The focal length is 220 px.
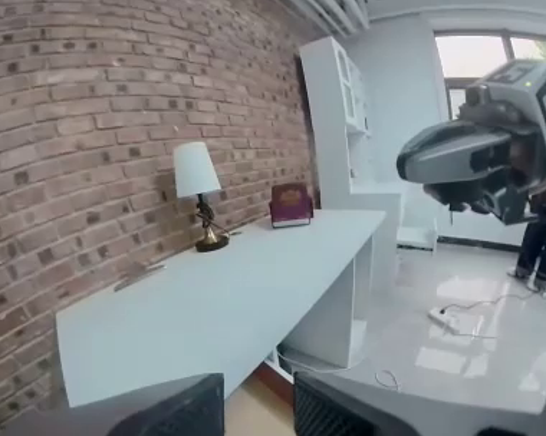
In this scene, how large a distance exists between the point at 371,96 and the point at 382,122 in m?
0.31

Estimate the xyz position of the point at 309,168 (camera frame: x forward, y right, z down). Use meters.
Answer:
(1.697, 0.283, -0.388)

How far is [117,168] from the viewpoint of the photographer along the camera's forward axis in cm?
60.9

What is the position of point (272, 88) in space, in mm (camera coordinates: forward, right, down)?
(1306, 4, -817)

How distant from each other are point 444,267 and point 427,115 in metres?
1.52

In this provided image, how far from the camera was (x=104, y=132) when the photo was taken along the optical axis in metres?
0.57

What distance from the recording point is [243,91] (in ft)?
3.60

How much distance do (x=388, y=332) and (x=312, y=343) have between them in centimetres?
48.8

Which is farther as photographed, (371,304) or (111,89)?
(371,304)

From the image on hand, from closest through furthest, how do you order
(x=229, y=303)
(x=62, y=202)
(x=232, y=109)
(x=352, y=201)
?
(x=229, y=303) < (x=62, y=202) < (x=232, y=109) < (x=352, y=201)

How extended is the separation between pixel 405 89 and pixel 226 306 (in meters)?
2.69

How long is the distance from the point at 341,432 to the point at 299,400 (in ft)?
0.11

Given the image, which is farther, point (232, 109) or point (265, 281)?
point (232, 109)

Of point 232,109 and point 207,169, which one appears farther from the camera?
point 232,109

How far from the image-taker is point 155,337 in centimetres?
31.1

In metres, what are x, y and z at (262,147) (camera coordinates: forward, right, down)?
(1.222, -0.057, -0.402)

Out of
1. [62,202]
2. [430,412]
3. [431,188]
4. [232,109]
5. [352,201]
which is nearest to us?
[430,412]

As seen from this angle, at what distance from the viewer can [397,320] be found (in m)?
1.15

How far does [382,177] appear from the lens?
91.80 inches

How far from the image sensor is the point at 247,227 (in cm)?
101.1

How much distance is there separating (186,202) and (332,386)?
0.84 meters

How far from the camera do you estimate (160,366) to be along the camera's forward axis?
0.799 ft

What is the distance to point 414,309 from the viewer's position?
1226 millimetres
